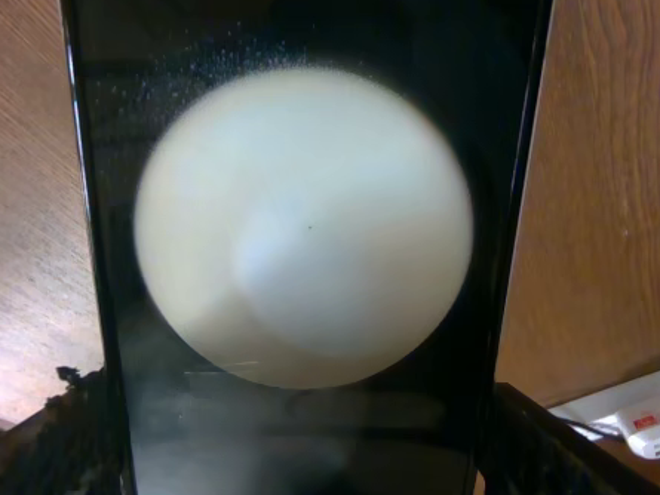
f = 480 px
Operator: does the gripper's pointing line pass within 42 mm of the phone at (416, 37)
Robot: no
